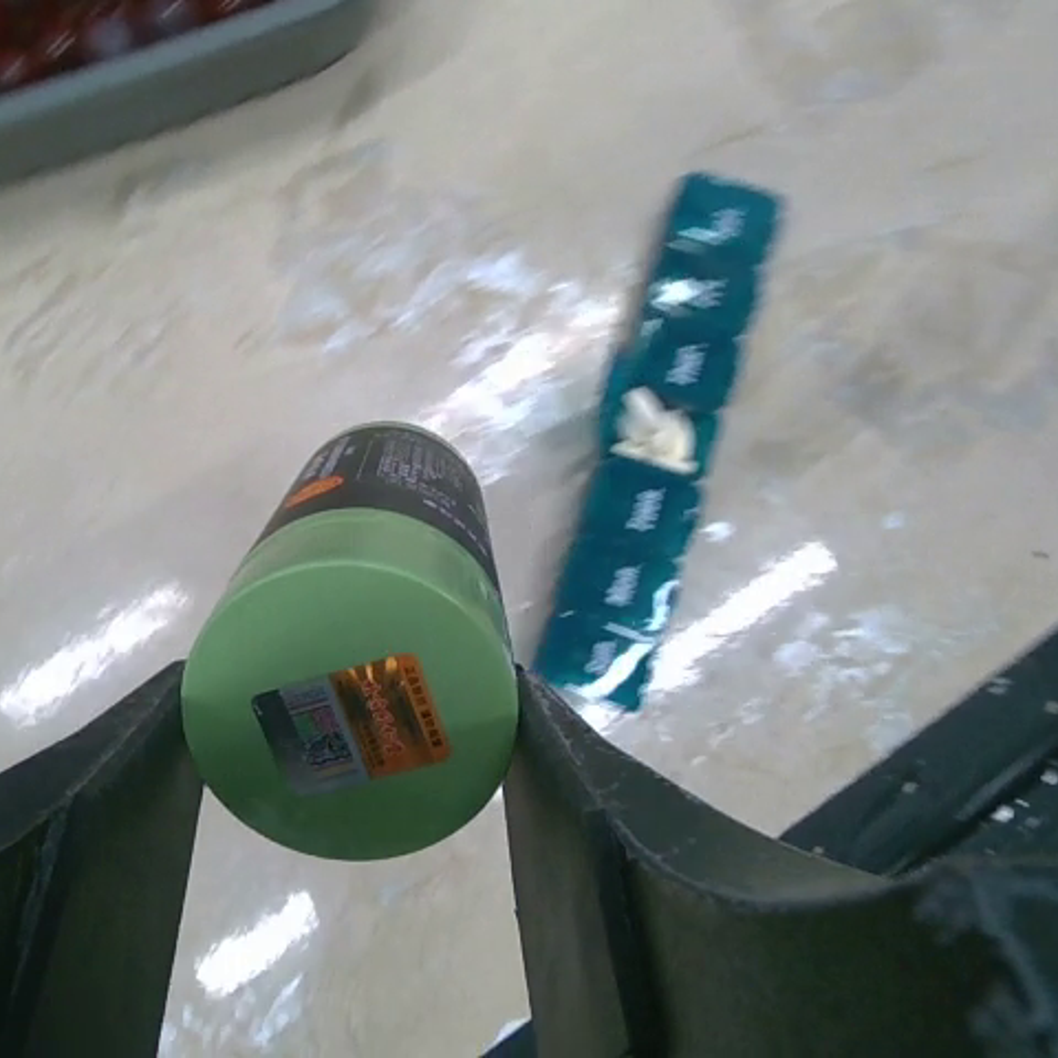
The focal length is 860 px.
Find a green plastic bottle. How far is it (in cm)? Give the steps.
Pixel: (351, 710)
Edges: (186, 673), (506, 620)
Size in pixels = √((506 - 186)² + (673 - 620)²) = 324 px
Actual size ≈ 4.6 cm
Depth = focal length · actual size / size in pixels = 860 · 4.6 / 324 = 12.2 cm
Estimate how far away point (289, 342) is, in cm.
33.4
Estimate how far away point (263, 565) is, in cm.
12.2
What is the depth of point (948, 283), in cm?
34.4
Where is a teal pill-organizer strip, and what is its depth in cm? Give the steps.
Pixel: (675, 373)
Edges: (582, 693), (728, 182)
Size in pixels = √((728 - 582)² + (693 - 182)²) = 531 px
Actual size ≈ 19.7 cm
Depth = focal length · actual size / size in pixels = 860 · 19.7 / 531 = 31.9 cm
